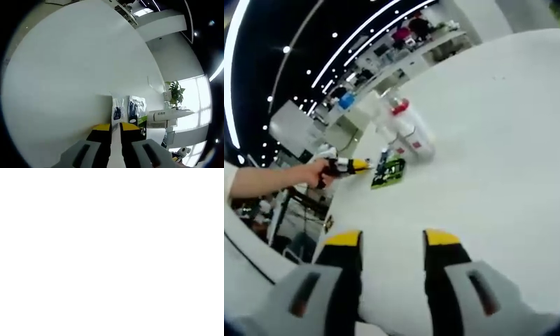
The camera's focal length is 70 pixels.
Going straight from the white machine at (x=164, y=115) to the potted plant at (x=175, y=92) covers thirty-seven inches.
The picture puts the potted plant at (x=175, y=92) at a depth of thirty-two inches.
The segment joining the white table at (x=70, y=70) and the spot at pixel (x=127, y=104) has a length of six inches.
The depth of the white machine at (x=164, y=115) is eight inches.
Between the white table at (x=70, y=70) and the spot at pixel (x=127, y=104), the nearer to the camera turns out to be the white table at (x=70, y=70).
